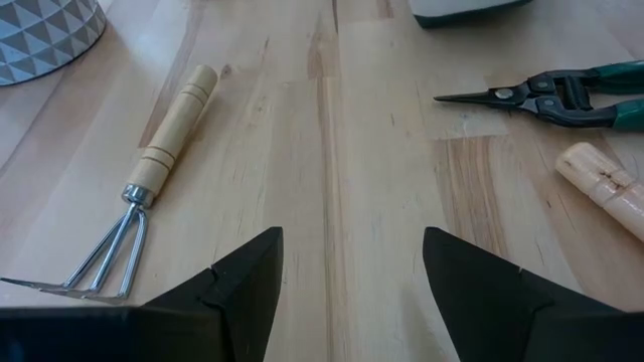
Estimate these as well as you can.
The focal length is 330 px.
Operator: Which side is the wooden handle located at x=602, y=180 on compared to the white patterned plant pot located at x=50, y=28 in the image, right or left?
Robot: Right.
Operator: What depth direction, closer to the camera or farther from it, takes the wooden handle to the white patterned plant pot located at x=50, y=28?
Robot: Farther.
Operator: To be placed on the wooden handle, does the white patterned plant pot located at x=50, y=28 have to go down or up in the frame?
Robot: Down.
